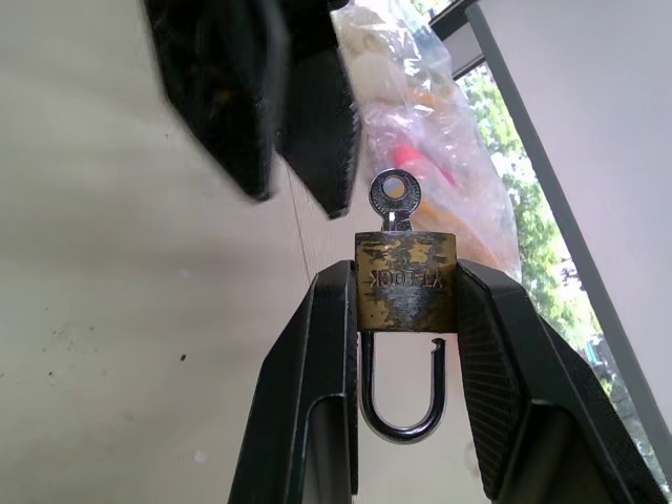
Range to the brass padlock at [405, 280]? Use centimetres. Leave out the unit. 9.5
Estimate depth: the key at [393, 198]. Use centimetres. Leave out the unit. 11.5
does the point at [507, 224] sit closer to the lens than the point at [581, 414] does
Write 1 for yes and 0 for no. 0
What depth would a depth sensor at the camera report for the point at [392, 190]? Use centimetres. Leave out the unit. 11.6
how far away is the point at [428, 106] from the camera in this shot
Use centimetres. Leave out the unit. 51.8
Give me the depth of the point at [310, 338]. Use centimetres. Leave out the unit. 7.1
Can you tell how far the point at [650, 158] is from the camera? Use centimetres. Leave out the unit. 56.2
